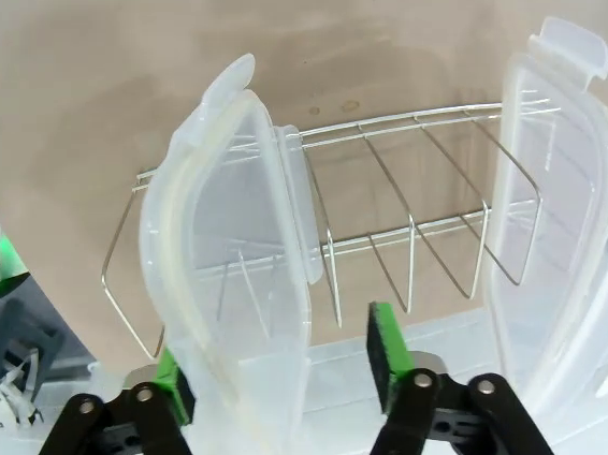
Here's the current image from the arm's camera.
closer to viewer the spot at (66, 76) vs the spot at (141, 337):
The spot at (66, 76)
the spot at (605, 184) z-depth:
4.1in
closest to lens, the spot at (604, 75) or the spot at (275, 76):
The spot at (604, 75)
3D dist the spot at (66, 76) to the spot at (377, 17):
7.5in
the spot at (430, 86) distance from viewpoint:
9.0in
the spot at (377, 17) depth estimate:
8.0in
d(the spot at (141, 337), the spot at (605, 184)):
14.1in
